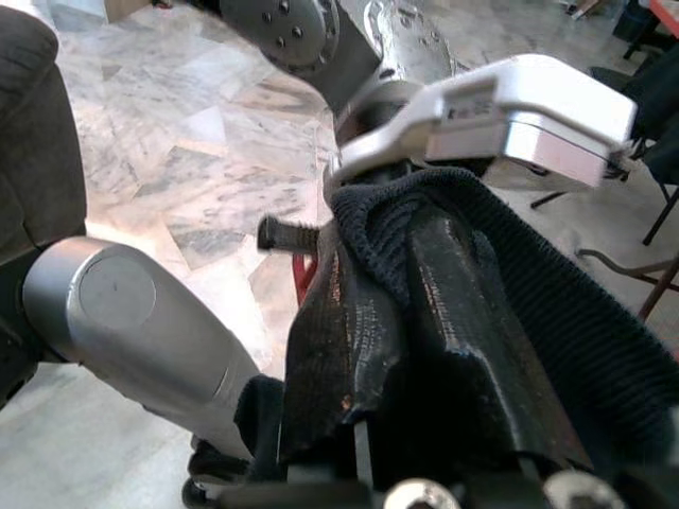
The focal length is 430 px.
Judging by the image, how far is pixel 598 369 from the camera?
0.080 meters

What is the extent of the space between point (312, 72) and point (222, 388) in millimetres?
230

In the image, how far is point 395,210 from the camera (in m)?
0.076

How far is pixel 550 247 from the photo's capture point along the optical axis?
0.088 meters

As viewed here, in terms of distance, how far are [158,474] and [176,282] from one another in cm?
65.9

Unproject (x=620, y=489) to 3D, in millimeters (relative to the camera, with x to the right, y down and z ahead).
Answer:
(41, 35, 63)

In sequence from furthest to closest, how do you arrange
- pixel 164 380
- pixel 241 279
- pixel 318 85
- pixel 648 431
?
pixel 241 279 → pixel 164 380 → pixel 318 85 → pixel 648 431

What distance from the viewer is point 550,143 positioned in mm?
90

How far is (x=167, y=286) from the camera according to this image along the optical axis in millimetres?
283

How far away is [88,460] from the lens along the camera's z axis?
775mm

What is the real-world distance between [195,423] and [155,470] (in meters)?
0.580

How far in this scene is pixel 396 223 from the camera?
2.90 inches

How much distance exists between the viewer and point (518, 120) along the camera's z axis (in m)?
0.089

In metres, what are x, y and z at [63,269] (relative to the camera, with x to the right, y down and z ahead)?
(-0.165, 0.012, 0.248)

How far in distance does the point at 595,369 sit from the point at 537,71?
6.0 centimetres

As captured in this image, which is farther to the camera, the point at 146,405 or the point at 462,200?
the point at 146,405

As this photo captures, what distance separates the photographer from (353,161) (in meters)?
0.160

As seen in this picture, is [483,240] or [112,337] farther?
[112,337]

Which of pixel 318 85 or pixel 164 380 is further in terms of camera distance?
pixel 164 380

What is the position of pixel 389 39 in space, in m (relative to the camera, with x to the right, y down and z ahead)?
(0.021, -0.095, 0.192)

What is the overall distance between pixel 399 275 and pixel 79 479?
3.074 feet

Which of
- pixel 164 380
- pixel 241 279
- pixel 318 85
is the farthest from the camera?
pixel 241 279

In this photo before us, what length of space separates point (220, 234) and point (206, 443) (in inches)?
33.57
